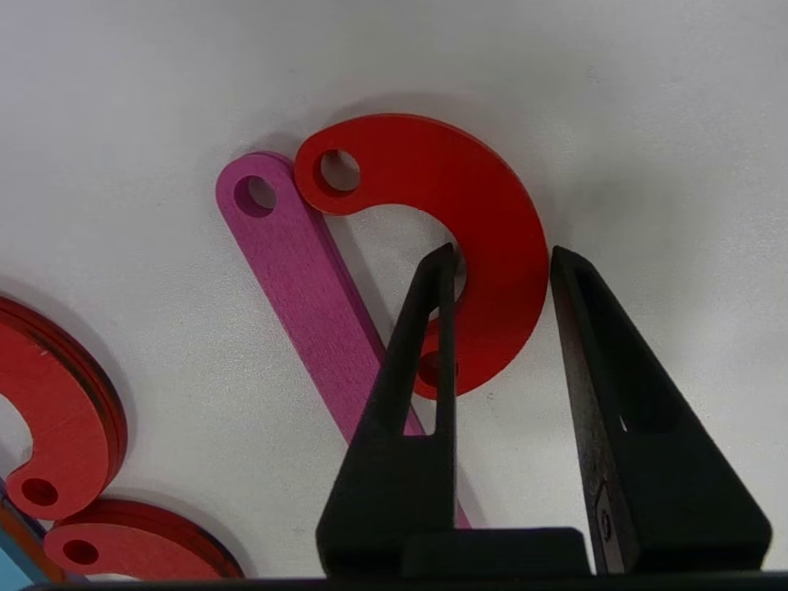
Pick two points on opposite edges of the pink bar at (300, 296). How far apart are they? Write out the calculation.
Actual span ~ 1.8 cm
Edges: (274, 311), (348, 271)
Span in the image = sqrt((348 - 274)**2 + (311 - 271)**2) = 84 px
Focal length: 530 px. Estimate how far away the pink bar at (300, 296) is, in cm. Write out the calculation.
Distance = focal length * actual span / span in the image = 530 * 1.8 / 84 = 11.4 cm
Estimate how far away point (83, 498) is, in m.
0.132
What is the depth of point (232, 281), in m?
0.113
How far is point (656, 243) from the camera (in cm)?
10.6
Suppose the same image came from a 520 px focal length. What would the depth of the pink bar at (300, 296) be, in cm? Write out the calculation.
Distance = focal length * actual span / span in the image = 520 * 1.8 / 84 = 11.1 cm
